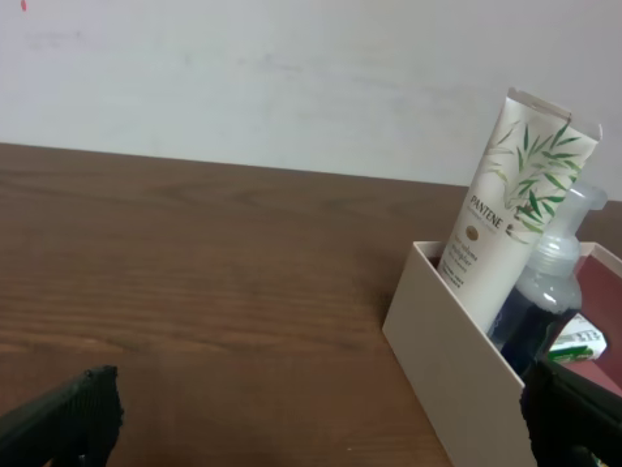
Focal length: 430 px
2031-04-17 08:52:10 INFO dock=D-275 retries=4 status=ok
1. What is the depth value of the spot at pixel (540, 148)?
~227 mm
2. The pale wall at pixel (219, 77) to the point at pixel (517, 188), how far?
~416 mm
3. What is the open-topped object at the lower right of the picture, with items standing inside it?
A pale box
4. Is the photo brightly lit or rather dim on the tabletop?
The tabletop looks rather dim, with soft, muted lighting.
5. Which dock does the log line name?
D-275
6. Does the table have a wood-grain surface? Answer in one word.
Yes
